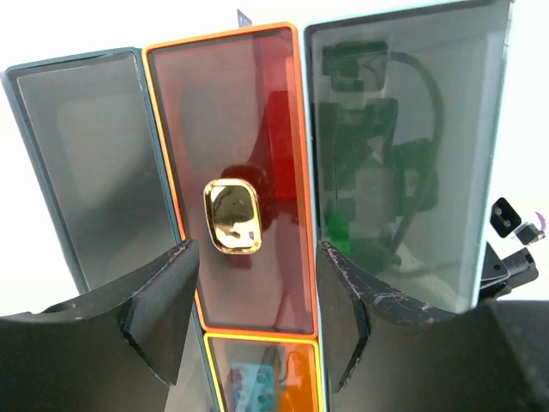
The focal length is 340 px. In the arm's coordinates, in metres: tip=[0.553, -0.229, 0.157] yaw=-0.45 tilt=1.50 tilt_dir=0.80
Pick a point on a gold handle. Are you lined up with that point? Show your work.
Gold handle: at (230, 217)
Spot straight below the gripper: (13, 259)
Error right in the picture: about 0.007 m
Error up in the picture: about 0.017 m
Picture right, in the arm's axes = (cos(yaw), sin(yaw)) = (cos(-0.45), sin(-0.45)) = (0.900, -0.435)
Picture up, in the arm's axes = (-sin(yaw), cos(yaw)) = (0.435, 0.900)
Move = error right * picture right + error up * picture up = 0.007 * (0.900, -0.435) + 0.017 * (0.435, 0.900) = (0.014, 0.012) m
Target = tip + move = (0.553, -0.229) + (0.014, 0.012) = (0.567, -0.217) m
Distance to move = sqrt(0.014^2 + 0.012^2) = 0.018 m
Lined up (within 0.02 m)? 0.018 < 0.02, so yes
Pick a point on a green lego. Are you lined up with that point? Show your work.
Green lego: at (339, 233)
Spot straight below the gripper: (13, 259)
Error right in the picture: about 0.026 m
Error up in the picture: about 0.011 m
Picture right, in the arm's axes = (cos(yaw), sin(yaw)) = (cos(-0.45), sin(-0.45)) = (0.900, -0.435)
Picture up, in the arm's axes = (-sin(yaw), cos(yaw)) = (0.435, 0.900)
Move = error right * picture right + error up * picture up = 0.026 * (0.900, -0.435) + 0.011 * (0.435, 0.900) = (0.028, -0.001) m
Target = tip + move = (0.553, -0.229) + (0.028, -0.001) = (0.581, -0.230) m
Distance to move = sqrt(0.028^2 + (-0.001)^2) = 0.028 m
Lined up (within 0.02 m)? 0.028 >= 0.02, so no
